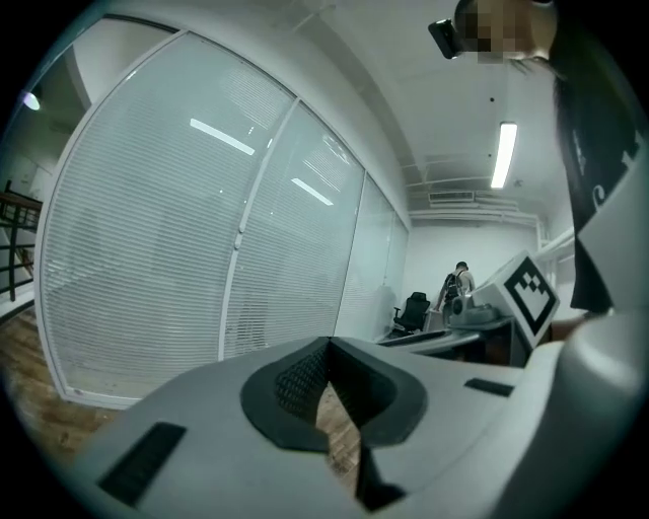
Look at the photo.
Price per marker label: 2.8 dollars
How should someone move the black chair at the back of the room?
Hold it by the backrest or armrests and move it slowly, keeping clear of the person nearby.

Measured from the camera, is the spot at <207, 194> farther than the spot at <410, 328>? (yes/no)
No.

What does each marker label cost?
2.8 dollars

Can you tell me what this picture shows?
A fisheye view of a white-walled room with frosted, striped glass panels on the left, a gripper in the foreground, a person at the right edge and another person in the background near a black chair.

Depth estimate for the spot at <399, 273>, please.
11.1 ft.

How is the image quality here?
The scene is fairly clear and lit by ceiling lights, but the fisheye lens bends it and leaves the corners dark.

